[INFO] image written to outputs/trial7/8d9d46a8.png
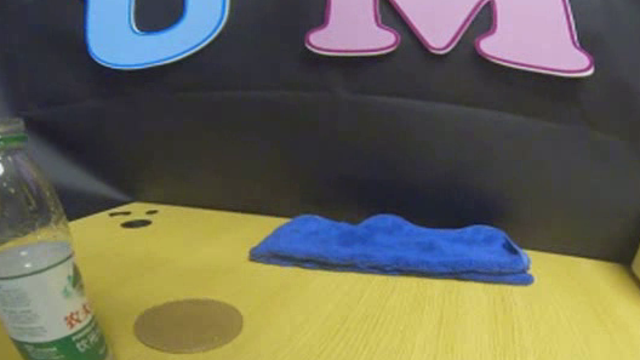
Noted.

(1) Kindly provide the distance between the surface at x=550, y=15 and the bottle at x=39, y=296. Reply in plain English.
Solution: Somewhere around 24.2 inches.
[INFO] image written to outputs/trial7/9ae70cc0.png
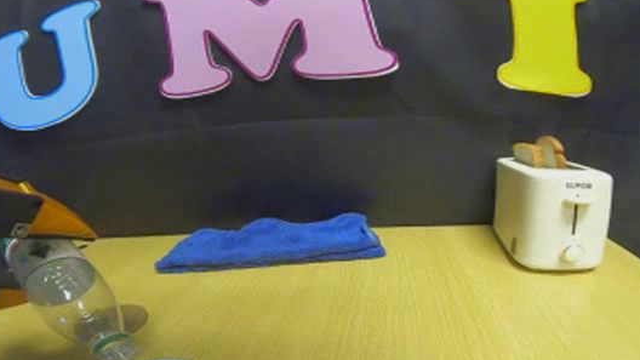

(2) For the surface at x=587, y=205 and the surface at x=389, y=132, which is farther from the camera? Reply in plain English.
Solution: Looks like the surface at x=389, y=132.
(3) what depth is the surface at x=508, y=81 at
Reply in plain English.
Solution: 21.6 inches.
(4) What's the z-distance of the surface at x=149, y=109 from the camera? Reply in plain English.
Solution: The depth is 24.2 inches.
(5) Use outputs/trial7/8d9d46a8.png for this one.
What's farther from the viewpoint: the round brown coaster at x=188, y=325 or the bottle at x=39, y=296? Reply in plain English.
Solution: Probably the round brown coaster.
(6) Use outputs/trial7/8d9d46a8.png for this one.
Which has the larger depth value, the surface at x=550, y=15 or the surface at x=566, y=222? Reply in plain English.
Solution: The farther one is the surface at x=566, y=222.
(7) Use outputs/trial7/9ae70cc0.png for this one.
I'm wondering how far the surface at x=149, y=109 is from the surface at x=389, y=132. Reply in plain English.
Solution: Close to 15.8 inches.
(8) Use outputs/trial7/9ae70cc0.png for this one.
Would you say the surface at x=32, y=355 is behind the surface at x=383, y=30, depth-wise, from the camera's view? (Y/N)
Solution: N
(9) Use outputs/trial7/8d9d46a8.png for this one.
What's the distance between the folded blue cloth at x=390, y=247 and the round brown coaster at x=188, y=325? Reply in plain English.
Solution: My estimate is 10.6 inches.
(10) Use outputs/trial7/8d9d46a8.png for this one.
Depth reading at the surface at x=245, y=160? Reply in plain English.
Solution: 23.8 inches, roughly.
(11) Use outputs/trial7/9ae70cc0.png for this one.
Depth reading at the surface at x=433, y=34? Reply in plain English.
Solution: I'd say 21.4 inches.
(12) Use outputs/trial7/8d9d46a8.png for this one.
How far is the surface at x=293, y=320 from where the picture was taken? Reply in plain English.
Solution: Somewhere near 12.9 inches.
